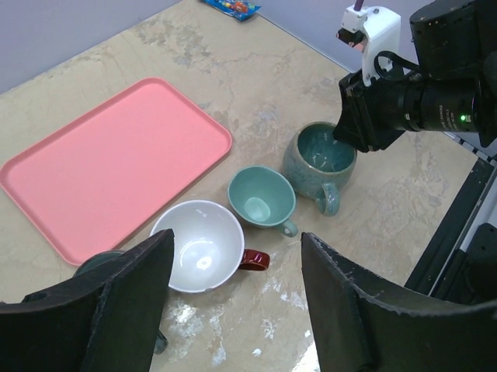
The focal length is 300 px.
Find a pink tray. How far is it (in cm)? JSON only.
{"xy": [88, 185], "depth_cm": 45.5}
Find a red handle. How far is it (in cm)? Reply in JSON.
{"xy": [254, 261], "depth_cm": 35.9}
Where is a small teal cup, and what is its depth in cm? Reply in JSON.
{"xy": [261, 195], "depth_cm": 46.4}
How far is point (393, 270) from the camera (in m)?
0.447
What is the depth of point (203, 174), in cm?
48.1
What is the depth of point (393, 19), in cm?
30.8
